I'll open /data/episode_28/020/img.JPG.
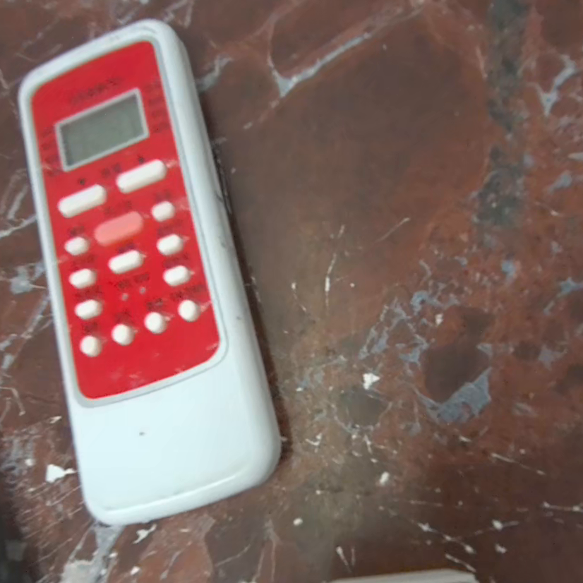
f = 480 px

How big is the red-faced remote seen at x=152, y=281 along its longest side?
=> I'd guess 132 millimeters.
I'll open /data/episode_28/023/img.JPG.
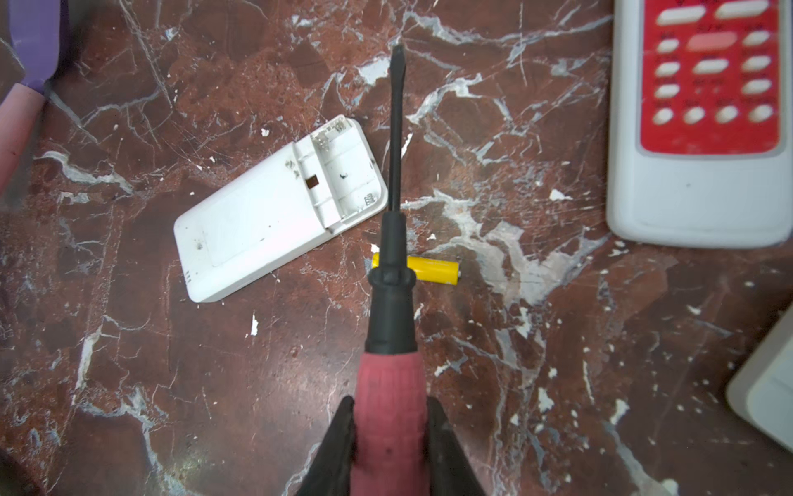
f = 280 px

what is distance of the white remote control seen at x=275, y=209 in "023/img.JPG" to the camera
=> Roughly 149 millimeters.
